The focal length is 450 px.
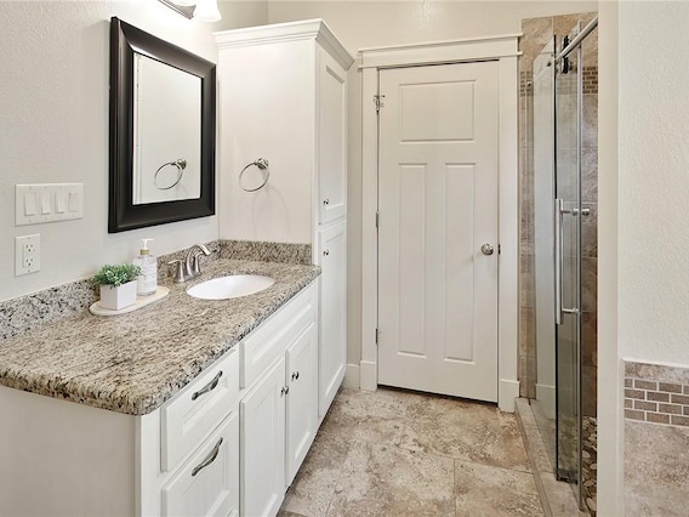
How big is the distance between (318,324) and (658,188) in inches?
60.4

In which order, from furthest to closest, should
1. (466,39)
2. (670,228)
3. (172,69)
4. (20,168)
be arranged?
(466,39)
(172,69)
(20,168)
(670,228)

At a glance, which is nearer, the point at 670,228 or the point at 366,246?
the point at 670,228

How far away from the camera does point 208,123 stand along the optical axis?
2112 mm

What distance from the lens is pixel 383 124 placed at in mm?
2705

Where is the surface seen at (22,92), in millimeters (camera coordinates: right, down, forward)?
(-887, -456, 1202)

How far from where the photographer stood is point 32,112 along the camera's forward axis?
4.04ft

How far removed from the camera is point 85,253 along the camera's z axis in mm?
1444

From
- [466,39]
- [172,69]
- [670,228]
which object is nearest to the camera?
[670,228]

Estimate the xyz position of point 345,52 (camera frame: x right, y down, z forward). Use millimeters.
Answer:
(2, -1146, 2494)

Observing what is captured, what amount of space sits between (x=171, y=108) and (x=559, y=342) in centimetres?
195

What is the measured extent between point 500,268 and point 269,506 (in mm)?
1744

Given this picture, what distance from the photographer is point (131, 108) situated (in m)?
1.60

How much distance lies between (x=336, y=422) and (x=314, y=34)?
1970mm

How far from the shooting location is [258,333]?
144 centimetres

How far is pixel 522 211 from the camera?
100 inches

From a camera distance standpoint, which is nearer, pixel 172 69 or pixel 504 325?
pixel 172 69

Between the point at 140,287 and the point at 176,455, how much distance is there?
0.75 m

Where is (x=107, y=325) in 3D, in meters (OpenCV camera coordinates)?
(-0.69, 0.20, 1.28)

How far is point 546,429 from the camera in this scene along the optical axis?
2.16m

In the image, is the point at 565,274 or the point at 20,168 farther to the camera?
the point at 565,274

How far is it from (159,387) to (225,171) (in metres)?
1.57

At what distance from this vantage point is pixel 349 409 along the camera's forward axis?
8.52 feet
